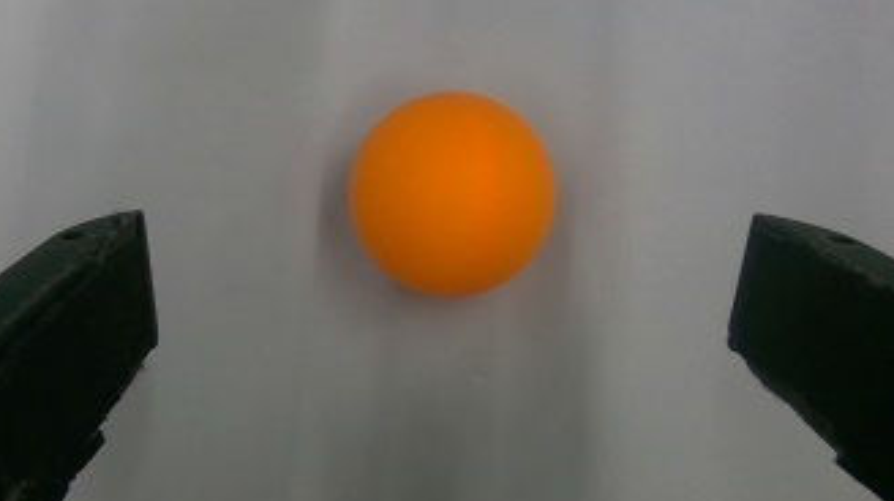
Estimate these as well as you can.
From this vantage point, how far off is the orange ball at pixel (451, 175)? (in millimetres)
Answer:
Roughly 105 millimetres from the viewpoint.
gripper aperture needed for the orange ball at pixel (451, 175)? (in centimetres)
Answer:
Just about 3.8 centimetres.
